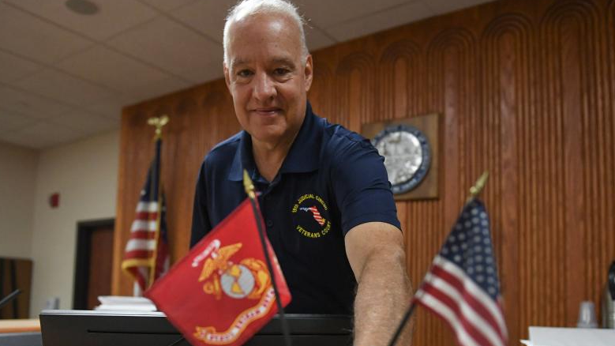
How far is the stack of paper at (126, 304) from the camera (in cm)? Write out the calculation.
Edges: (95, 308), (157, 309)
Real size ~ 36.3 cm
Size in the image = sqrt((157 - 95)**2 + (309 - 308)**2) = 62 px
Focal length ~ 510 px
Depth = focal length * real size / size in the image = 510 * 36.3 / 62 = 298.6 cm
